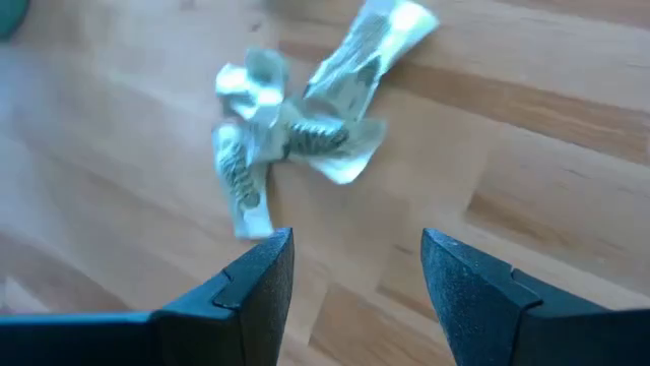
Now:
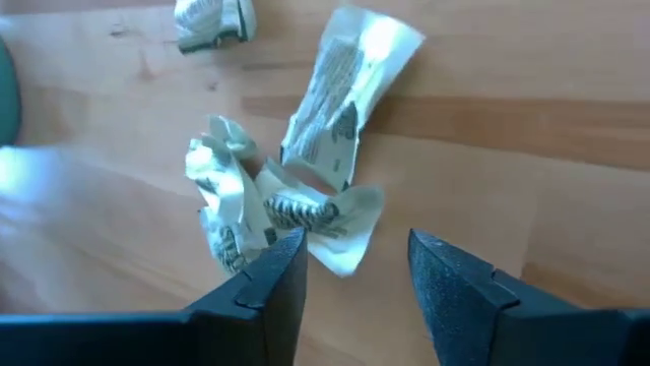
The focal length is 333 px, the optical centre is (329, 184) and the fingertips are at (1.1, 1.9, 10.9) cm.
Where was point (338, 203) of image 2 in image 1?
[350, 129]
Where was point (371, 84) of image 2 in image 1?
[394, 47]
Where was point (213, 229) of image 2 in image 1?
[224, 146]
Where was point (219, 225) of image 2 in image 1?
[233, 141]
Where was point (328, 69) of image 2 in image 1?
[364, 30]
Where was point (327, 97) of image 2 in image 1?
[358, 50]
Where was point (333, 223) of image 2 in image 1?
[340, 147]
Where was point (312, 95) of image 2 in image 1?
[347, 46]
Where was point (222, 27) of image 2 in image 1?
out of view
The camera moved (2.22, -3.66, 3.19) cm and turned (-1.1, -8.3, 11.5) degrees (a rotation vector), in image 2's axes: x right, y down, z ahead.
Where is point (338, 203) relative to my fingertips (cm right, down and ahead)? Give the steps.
Match in image 1: (350, 129)
Lens distortion: small
With the camera's turn undone = (350, 129) rotated by (1.1, 8.3, -11.5) degrees = (387, 113)
Parallax in y = 113 - 203 = -90 px
Pixels from centre = 113 - 184 = -71 px
Depth = (focal length * move down - pixels from centre * move ahead) / parallax = (333 * (-3.66) - (-71) * 3.19) / (-90) = (-1218.78 - (-226.49)) / (-90) = -992.29 / (-90) = 11.0 cm
Right of the camera = (x - centre x) * depth / focal length = (338 - 329) * 11.0 / 333 = 0.3 cm
Down from the camera = (y - centre y) * depth / focal length = (203 - 184) * 11.0 / 333 = 0.6 cm
Offset = (right, down, depth) - fingertips = (0.3, 0.6, 11.0) - (1.1, 1.9, 10.9) = (-0.8, -1.3, 0.1) cm
Between the fingers? maybe
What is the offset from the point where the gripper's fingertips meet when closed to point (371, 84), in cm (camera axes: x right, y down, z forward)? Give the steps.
Match in image 1: (394, 47)
Lens distortion: small
With the camera's turn undone = (394, 47) rotated by (1.1, 8.3, -11.5) degrees = (415, 19)
Parallax in y = 19 - 84 = -65 px
Pixels from centre = 19 - 184 = -165 px
Depth = (focal length * move down - pixels from centre * move ahead) / parallax = (333 * (-3.66) - (-165) * 3.19) / (-65) = (-1218.78 - (-526.35)) / (-65) = -692.43 / (-65) = 10.7 cm
Right of the camera = (x - centre x) * depth / focal length = (371 - 329) * 10.7 / 333 = 1.3 cm
Down from the camera = (y - centre y) * depth / focal length = (84 - 184) * 10.7 / 333 = -3.2 cm
Offset = (right, down, depth) - fingertips = (1.3, -3.2, 10.7) - (1.1, 1.9, 10.9) = (0.2, -5.1, -0.2) cm
Between the fingers? no
